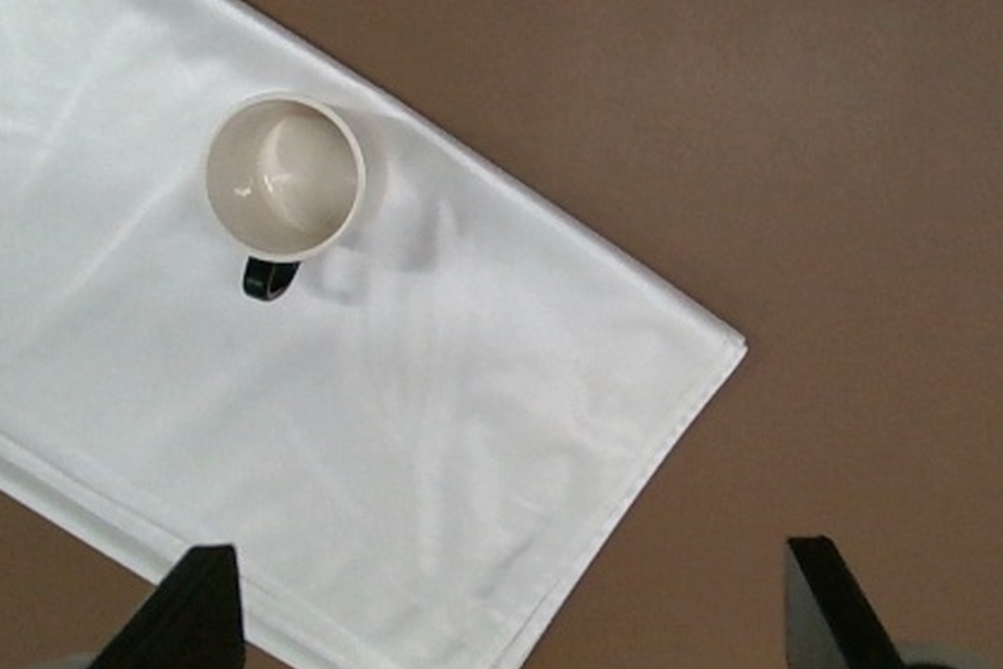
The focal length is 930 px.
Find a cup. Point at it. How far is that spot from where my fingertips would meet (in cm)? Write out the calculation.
Where the fingertips would meet: pixel (515, 553), depth ≈ 16.4 cm
Cup: pixel (287, 158), depth ≈ 60.0 cm
Ahead = object depth - fingertip depth = 60.0 - 16.4 = 43.6 cm
Right of the fingertips ≈ -17.7 cm
Down from the fingertips ≈ -9.7 cm
Straight-line distance = sqrt(ahead^2 + right^2 + down^2) = sqrt(43.6^2 + (-17.7)^2 + (-9.7)^2) = 48.0 cm
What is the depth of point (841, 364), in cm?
60.9
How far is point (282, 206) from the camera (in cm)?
59.9
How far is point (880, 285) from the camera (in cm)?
60.5
